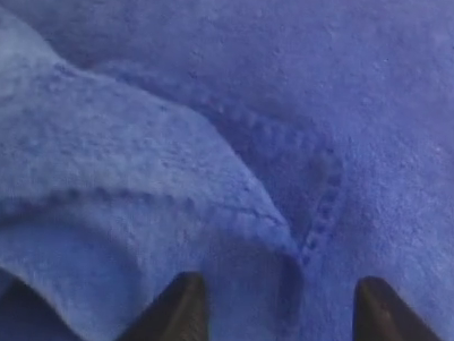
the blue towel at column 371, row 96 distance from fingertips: 6.7 centimetres.
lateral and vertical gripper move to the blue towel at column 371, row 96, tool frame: Right 2.7 centimetres / up 3.7 centimetres.
